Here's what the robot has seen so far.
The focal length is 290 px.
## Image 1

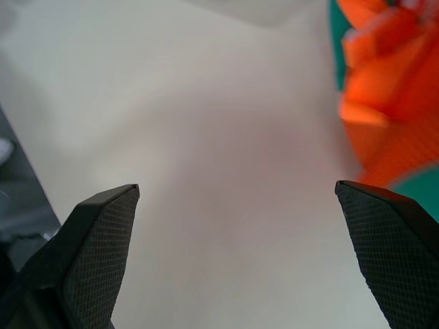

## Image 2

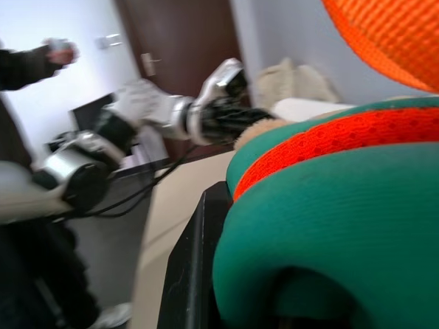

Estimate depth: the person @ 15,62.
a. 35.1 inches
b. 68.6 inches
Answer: a.
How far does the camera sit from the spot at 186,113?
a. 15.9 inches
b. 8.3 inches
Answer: a.
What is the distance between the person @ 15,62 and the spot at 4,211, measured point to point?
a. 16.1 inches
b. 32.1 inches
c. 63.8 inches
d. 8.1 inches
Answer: b.
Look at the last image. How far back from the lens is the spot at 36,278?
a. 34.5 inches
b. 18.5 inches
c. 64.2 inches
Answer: a.
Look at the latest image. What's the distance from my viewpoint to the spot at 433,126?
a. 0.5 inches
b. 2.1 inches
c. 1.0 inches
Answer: b.
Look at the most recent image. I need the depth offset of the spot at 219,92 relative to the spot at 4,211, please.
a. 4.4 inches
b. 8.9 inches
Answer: a.
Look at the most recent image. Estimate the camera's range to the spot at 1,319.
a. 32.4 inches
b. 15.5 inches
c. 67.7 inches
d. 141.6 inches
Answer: a.
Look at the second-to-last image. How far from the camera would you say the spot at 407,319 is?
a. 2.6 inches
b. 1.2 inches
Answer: a.
